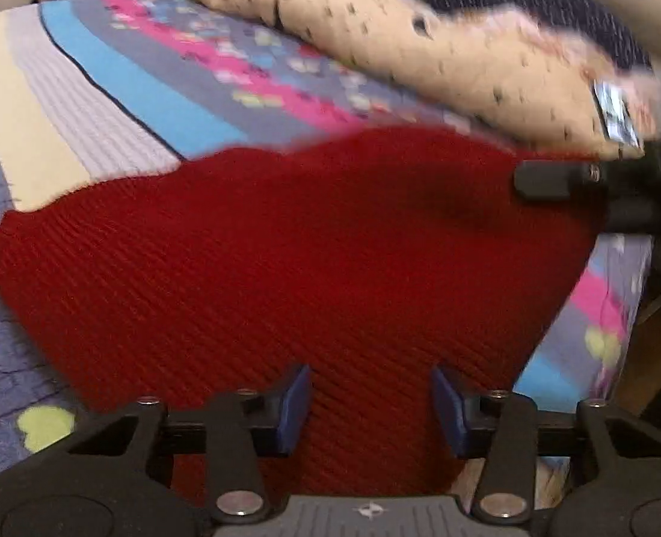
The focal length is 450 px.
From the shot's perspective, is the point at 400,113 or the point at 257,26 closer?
the point at 400,113

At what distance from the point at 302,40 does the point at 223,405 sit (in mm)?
1126

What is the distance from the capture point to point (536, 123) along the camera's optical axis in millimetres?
720

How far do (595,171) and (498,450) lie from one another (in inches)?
6.75

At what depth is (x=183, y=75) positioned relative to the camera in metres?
0.692

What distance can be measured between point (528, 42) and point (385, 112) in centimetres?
36.2

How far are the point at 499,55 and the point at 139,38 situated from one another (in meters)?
0.769

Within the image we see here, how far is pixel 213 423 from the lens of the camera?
0.292ft

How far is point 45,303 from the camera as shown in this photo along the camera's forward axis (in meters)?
0.199

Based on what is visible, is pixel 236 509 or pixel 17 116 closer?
pixel 236 509

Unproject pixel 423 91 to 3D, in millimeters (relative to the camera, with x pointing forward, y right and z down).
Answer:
(848, 183, -361)

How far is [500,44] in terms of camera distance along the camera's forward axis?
754mm

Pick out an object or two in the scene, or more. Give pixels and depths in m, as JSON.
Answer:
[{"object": "bed", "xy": [105, 104], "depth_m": 0.554}]

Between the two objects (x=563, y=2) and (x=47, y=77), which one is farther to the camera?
(x=563, y=2)

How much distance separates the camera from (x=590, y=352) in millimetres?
378

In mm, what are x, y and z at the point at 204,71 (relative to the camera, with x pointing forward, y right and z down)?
(728, -233, -351)

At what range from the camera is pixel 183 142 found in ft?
1.641

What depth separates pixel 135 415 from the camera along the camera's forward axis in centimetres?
8.8
